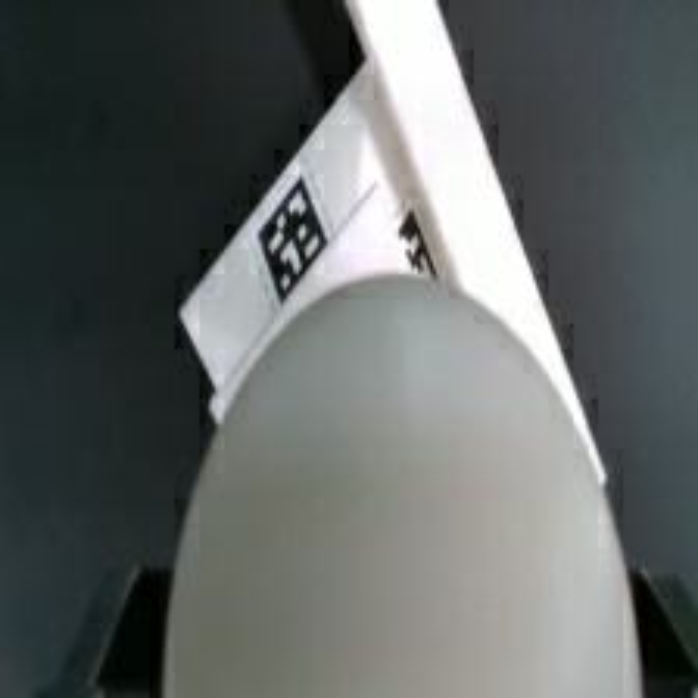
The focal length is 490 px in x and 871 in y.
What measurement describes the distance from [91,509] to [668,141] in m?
0.243

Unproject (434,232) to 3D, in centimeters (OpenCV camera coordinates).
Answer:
(2.9, -2.3, 17.9)

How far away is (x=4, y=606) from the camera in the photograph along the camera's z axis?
20.6cm

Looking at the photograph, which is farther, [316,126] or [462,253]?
[316,126]

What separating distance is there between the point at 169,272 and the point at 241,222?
0.030 metres

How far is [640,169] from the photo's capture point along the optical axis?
0.192 meters

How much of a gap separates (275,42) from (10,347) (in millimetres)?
122

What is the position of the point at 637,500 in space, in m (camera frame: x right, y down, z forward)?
(0.121, 0.038, 0.212)

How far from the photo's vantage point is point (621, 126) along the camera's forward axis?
0.623ft

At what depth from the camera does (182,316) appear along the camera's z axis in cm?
18.5

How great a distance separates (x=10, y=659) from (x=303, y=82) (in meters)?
0.184

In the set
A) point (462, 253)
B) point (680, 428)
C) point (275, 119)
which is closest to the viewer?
point (462, 253)

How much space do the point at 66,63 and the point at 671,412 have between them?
0.249 metres

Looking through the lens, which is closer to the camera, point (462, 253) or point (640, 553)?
point (462, 253)

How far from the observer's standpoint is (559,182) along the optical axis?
0.629ft

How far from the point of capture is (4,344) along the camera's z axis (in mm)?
191

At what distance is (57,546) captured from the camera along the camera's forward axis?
20.3 centimetres

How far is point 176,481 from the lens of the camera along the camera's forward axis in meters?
0.202

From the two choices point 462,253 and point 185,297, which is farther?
point 185,297

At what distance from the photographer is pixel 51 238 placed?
186 mm

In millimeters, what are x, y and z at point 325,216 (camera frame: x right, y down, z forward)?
(-10, -25, 175)

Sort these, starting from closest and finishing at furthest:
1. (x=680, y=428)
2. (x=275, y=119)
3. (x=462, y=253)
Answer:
(x=462, y=253), (x=275, y=119), (x=680, y=428)
